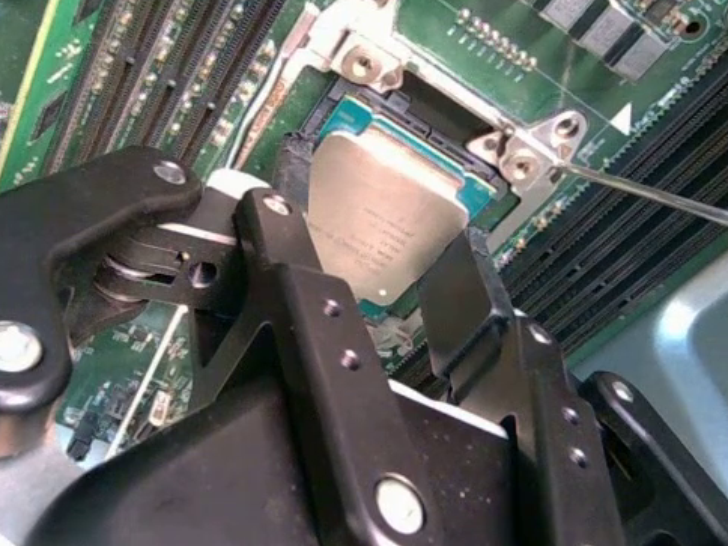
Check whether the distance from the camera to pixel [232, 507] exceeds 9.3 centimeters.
no
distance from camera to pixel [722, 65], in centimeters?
13.3 centimeters
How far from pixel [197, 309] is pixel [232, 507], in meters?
0.055 meters
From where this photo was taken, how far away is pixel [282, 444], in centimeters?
6.9 centimeters
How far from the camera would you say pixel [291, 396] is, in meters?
0.075 meters
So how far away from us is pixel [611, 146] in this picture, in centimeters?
14.8 centimeters
